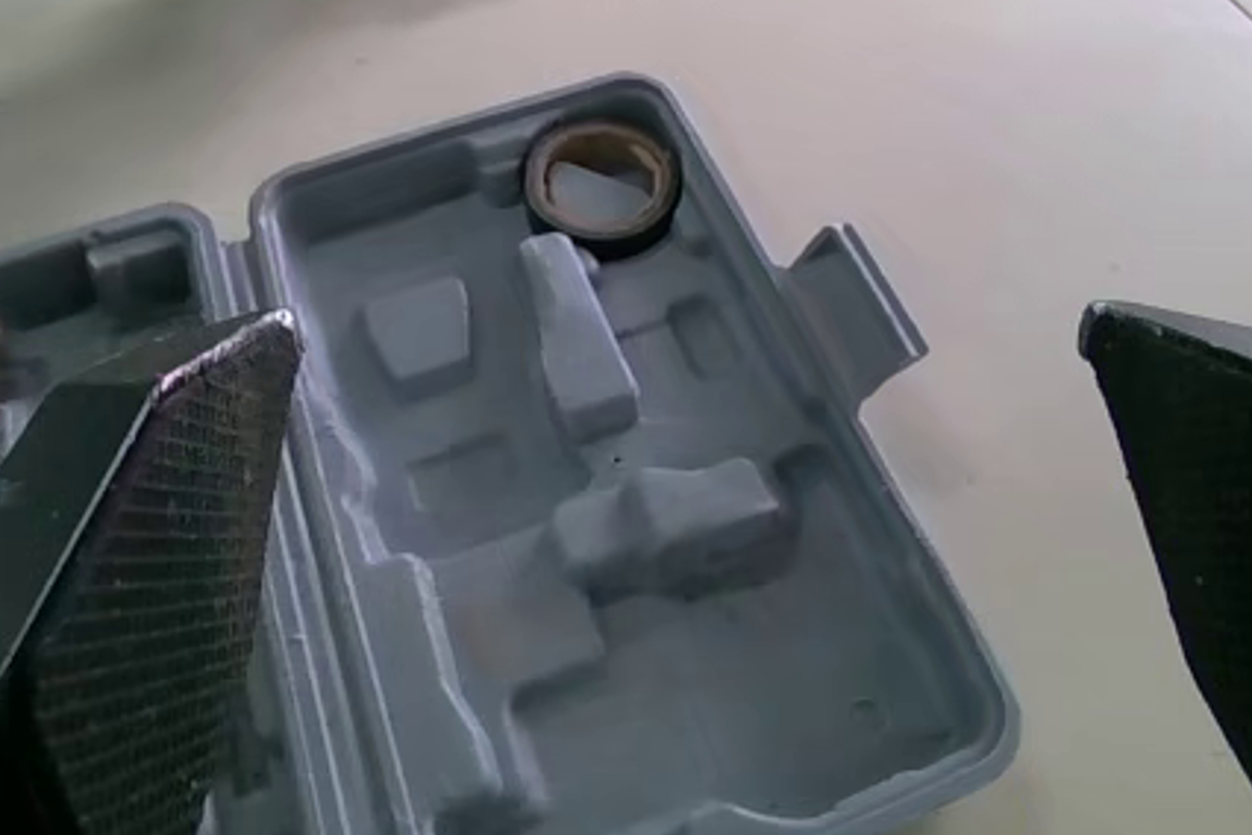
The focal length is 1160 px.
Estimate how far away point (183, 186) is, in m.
0.333
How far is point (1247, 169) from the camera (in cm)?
32.4
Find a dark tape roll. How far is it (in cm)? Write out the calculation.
Location: (612, 151)
Edge pixels: (524, 189), (680, 189)
Apparent size = 680 - 524 = 156 px
True size ≈ 4.1 cm
Depth = focal length · true size / apparent size = 1160 · 4.1 / 156 = 30.5 cm
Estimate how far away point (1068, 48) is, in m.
0.355
